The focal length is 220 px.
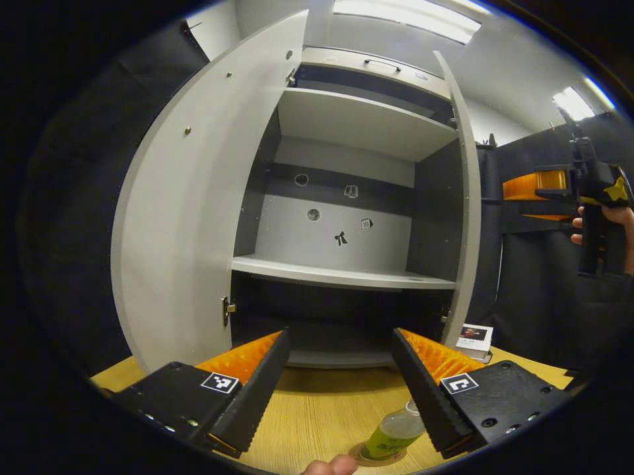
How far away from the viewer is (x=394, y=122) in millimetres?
447

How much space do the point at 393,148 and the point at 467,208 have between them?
1.144 feet

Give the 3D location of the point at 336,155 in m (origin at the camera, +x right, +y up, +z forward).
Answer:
(0.055, 0.298, 0.637)

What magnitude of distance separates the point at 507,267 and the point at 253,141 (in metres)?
1.33

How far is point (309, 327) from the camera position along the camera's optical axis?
0.54 meters

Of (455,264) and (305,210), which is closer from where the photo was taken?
(455,264)

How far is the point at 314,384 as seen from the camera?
1.271 feet

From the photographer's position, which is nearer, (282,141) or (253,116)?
(253,116)

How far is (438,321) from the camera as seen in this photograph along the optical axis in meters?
0.40

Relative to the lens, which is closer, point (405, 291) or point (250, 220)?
point (250, 220)

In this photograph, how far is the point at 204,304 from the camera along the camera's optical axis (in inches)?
9.51

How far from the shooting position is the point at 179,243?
182mm

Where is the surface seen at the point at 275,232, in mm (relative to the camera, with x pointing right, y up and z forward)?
(-123, 17, 627)

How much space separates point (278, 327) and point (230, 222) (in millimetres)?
350

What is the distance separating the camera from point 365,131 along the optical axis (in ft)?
1.73

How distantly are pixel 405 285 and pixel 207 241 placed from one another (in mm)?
348

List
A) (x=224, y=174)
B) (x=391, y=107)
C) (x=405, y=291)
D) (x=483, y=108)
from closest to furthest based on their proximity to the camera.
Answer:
(x=224, y=174) < (x=391, y=107) < (x=405, y=291) < (x=483, y=108)

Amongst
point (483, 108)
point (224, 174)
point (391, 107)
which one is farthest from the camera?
point (483, 108)

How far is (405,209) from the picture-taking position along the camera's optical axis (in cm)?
65.4

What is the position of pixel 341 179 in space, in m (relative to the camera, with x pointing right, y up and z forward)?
(0.072, 0.203, 0.638)

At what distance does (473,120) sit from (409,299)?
5.561 ft

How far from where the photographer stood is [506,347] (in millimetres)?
655

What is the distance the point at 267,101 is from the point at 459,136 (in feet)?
1.50
